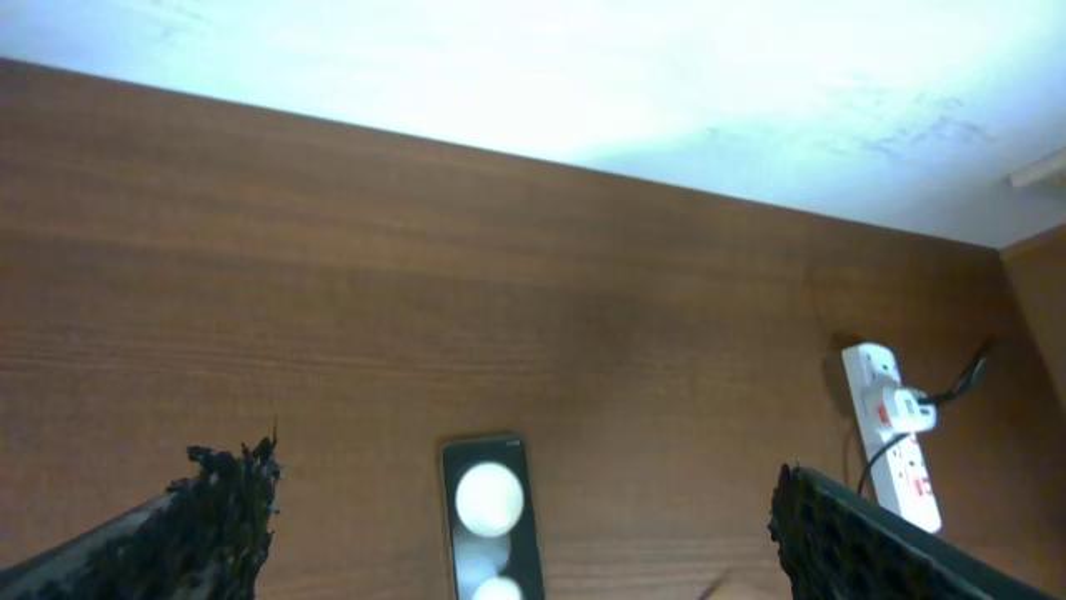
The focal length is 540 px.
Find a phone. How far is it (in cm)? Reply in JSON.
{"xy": [497, 574], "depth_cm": 41.9}
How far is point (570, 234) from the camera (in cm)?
57.0
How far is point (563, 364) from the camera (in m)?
0.512
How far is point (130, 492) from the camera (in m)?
0.358
